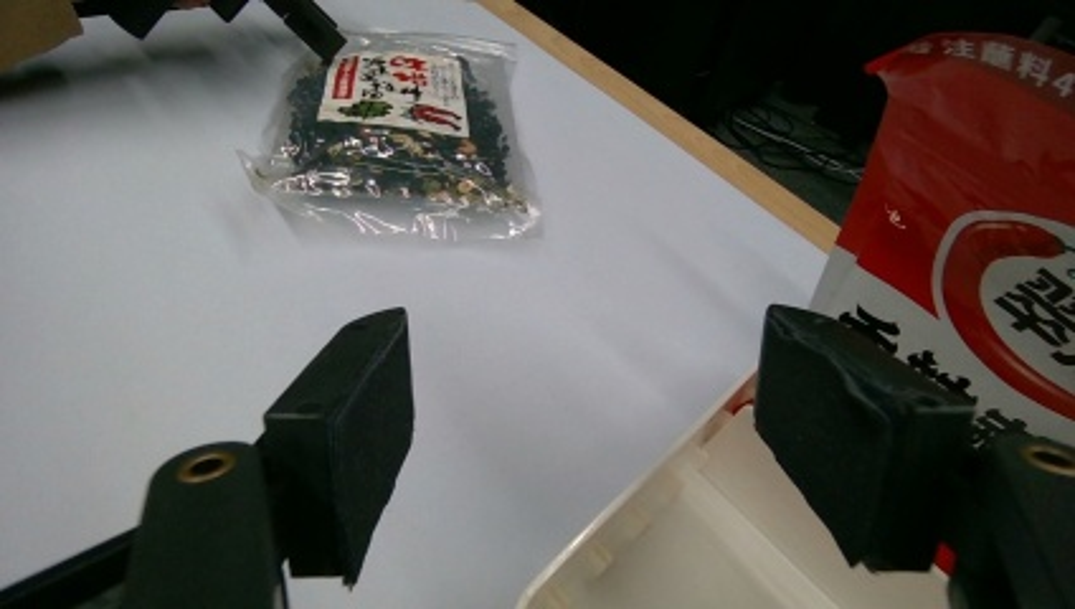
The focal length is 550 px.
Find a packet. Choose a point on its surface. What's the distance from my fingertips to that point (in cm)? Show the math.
Where the fingertips would meet: at (580, 336), depth ≈ 11.2 cm
Packet: at (394, 158), depth ≈ 35.4 cm
Ahead = object depth - fingertip depth = 35.4 - 11.2 = 24.2 cm
Right of the fingertips ≈ -10.1 cm
Down from the fingertips ≈ -10.0 cm
Straight-line distance = sqrt(ahead^2 + right^2 + down^2) = sqrt(24.2^2 + (-10.1)^2 + (-10.0)^2) = 28.1 cm
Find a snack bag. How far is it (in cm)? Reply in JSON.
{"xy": [949, 270], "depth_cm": 18.4}
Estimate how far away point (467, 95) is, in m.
0.43
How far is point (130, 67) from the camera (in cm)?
40.8
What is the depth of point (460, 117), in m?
0.40
